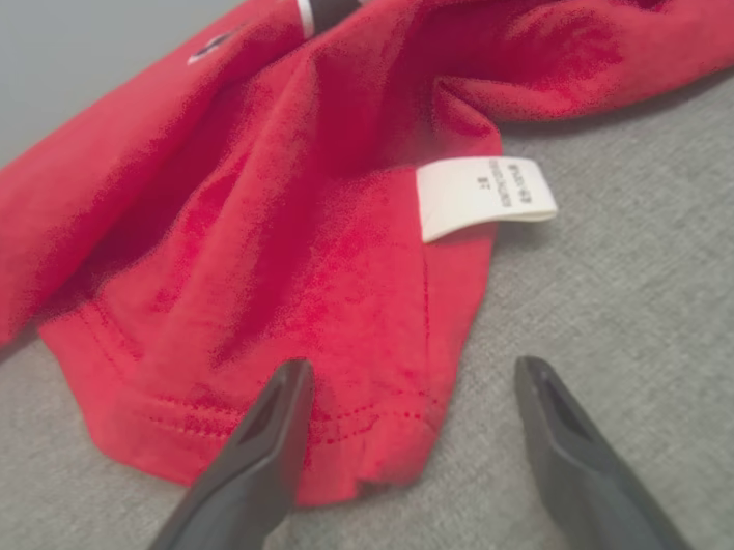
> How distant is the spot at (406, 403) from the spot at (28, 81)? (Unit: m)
0.543 meters.
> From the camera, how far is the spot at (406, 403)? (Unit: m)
0.097 meters.
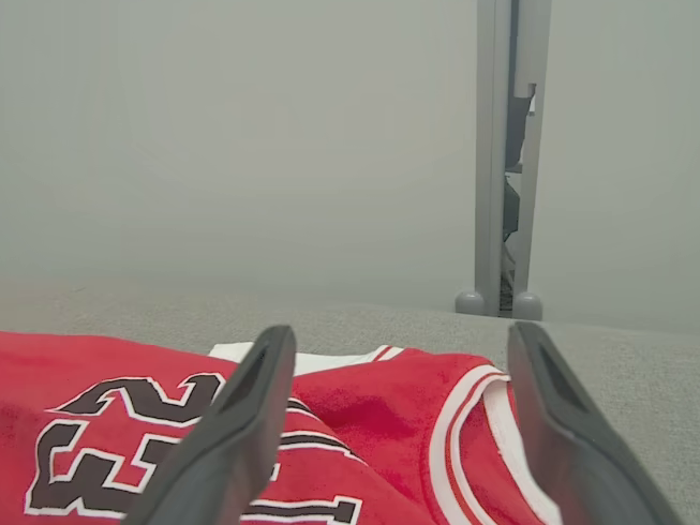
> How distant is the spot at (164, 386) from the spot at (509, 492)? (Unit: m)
0.168 meters.
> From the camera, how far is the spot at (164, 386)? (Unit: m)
0.265 meters.
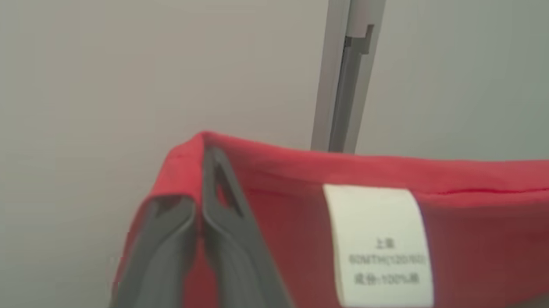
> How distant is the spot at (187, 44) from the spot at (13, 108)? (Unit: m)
0.153 meters.
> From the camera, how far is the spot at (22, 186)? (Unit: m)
0.311 meters.
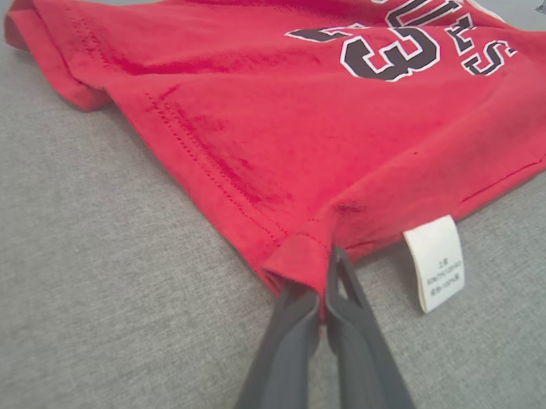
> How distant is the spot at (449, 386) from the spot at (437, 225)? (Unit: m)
0.055 meters.
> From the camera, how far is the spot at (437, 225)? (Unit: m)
0.115 meters.
